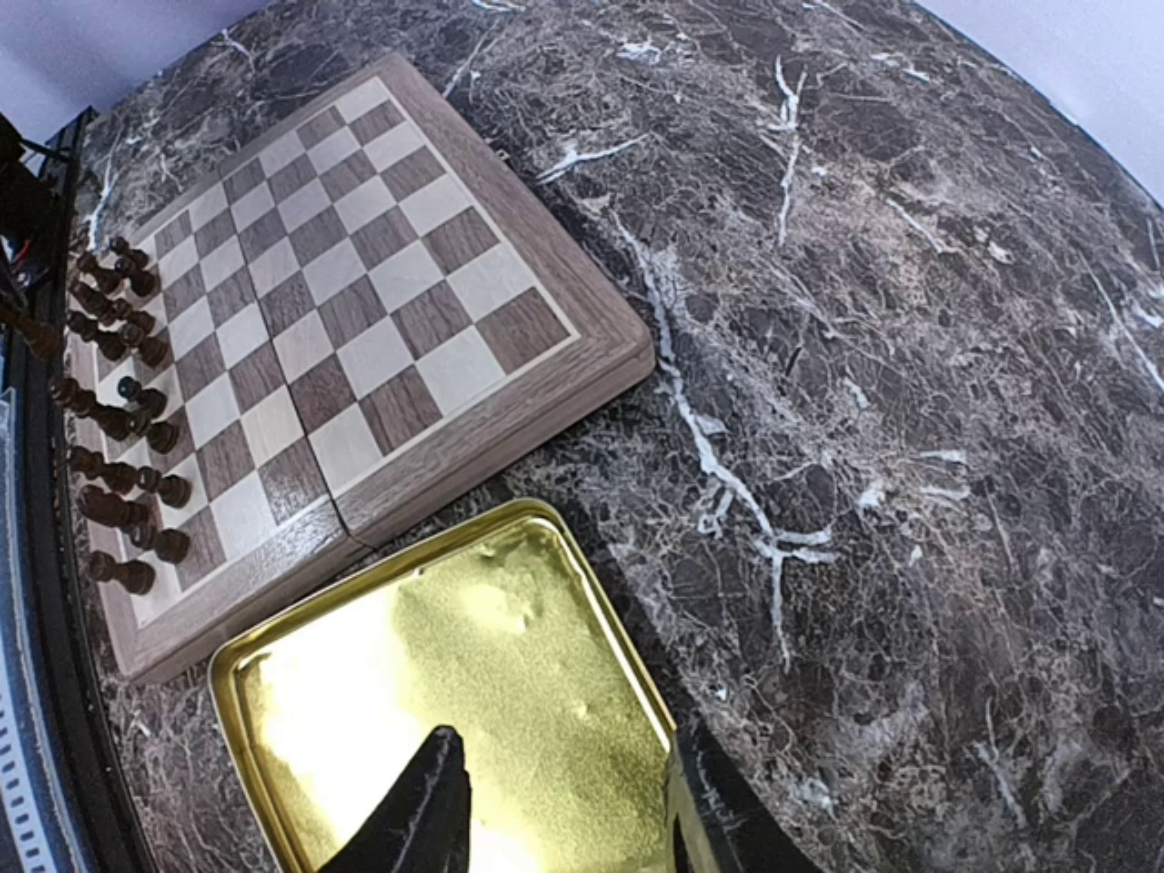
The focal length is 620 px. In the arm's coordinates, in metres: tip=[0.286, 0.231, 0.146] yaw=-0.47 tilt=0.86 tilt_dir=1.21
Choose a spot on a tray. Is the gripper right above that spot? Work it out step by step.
Tray: pixel (482, 632)
Spot straight below the gripper: (615, 719)
Offset right in the picture ≈ -0.052 m
Offset up in the picture ≈ 0.034 m
Picture right, in the arm's axes = (cos(yaw), sin(yaw)) = (cos(-0.47), sin(-0.47)) = (0.892, -0.453)
Picture up, in the arm's axes = (-sin(yaw), cos(yaw)) = (0.453, 0.892)
Move = offset right × picture right + offset up × picture up = -0.052 × (0.892, -0.453) + 0.034 × (0.453, 0.892) = (-0.031, 0.054) m
Target = tip + move = (0.286, 0.231) + (-0.031, 0.054) = (0.255, 0.285) m
Length of the move = √((-0.031)² + 0.054²) = 0.062 m
Lined up (within 0.02 m)? 0.062 ≥ 0.02, so no
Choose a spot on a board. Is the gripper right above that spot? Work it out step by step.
Board: pixel (382, 319)
Spot straight below the gripper: (615, 719)
Offset right in the picture ≈ -0.098 m
Offset up in the picture ≈ 0.166 m
Picture right, in the arm's axes = (cos(yaw), sin(yaw)) = (cos(-0.47), sin(-0.47)) = (0.892, -0.453)
Picture up, in the arm's axes = (-sin(yaw), cos(yaw)) = (0.453, 0.892)
Move = offset right × picture right + offset up × picture up = -0.098 × (0.892, -0.453) + 0.166 × (0.453, 0.892) = (-0.012, 0.192) m
Target = tip + move = (0.286, 0.231) + (-0.012, 0.192) = (0.274, 0.423) m
Length of the move = √((-0.012)² + 0.192²) = 0.192 m
Lined up (within 0.02 m)? 0.192 ≥ 0.02, so no
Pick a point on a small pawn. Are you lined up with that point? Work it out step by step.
Small pawn: pixel (119, 244)
Spot straight below the gripper: (615, 719)
Offset right in the picture ≈ -0.290 m
Offset up in the picture ≈ 0.241 m
Picture right, in the arm's axes = (cos(yaw), sin(yaw)) = (cos(-0.47), sin(-0.47)) = (0.892, -0.453)
Picture up, in the arm's axes = (-sin(yaw), cos(yaw)) = (0.453, 0.892)
Move = offset right × picture right + offset up × picture up = -0.290 × (0.892, -0.453) + 0.241 × (0.453, 0.892) = (-0.150, 0.346) m
Target = tip + move = (0.286, 0.231) + (-0.150, 0.346) = (0.136, 0.577) m
Length of the move = √((-0.150)² + 0.346²) = 0.377 m
Lined up (within 0.02 m)? 0.377 ≥ 0.02, so no
